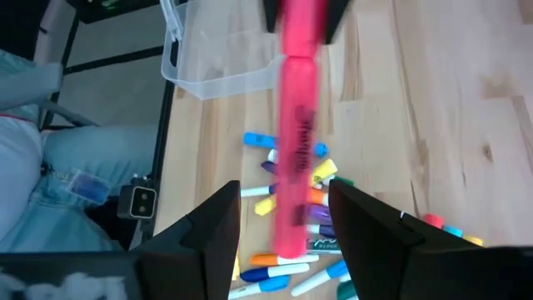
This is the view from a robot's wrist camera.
In the wrist cam, what up/down offset separates the end effector's pointing axis from the purple marker at (319, 212)? Give it in cm. Reply in plain English. Offset is 13.5 centimeters down.
What forward advance puts the fingertips level with the purple marker at (319, 212)? Give it in cm. Reply in plain English. Still 18.8 centimeters.
Please give the horizontal and the vertical move that line up the jaws with the pink highlighter at (304, 12). Give it in cm. Reply in plain English. Jog 0.4 centimeters right and 6.7 centimeters up.
The distance from the gripper fingertips to the yellow marker at (326, 169) is what? Give it in cm. Reply in plain English. Looks like 22.4 centimeters.
